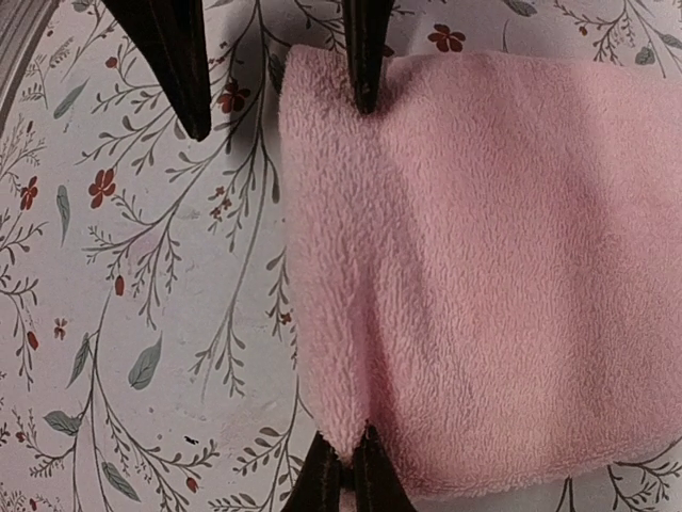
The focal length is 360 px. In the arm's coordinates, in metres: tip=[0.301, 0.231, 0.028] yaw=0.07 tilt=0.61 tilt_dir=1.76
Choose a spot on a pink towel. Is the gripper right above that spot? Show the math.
Pink towel: pixel (484, 235)
Going straight down, the gripper lands at: (347, 439)
Error right in the image ≈ 0.043 m
Error up in the image ≈ 0.058 m
Image right, in the arm's axes = (cos(yaw), sin(yaw)) = (cos(0.07), sin(0.07)) = (0.998, 0.070)
Image up, in the arm's axes = (-sin(yaw), cos(yaw)) = (-0.070, 0.998)
Move = error right · image right + error up · image up = 0.043 · (0.998, 0.070) + 0.058 · (-0.070, 0.998) = (0.039, 0.061) m
Target = tip + move = (0.301, 0.231) + (0.039, 0.061) = (0.340, 0.292) m
Distance to move = √(0.039² + 0.061²) = 0.072 m
Lined up (within 0.02 m)? 0.072 ≥ 0.02, so no
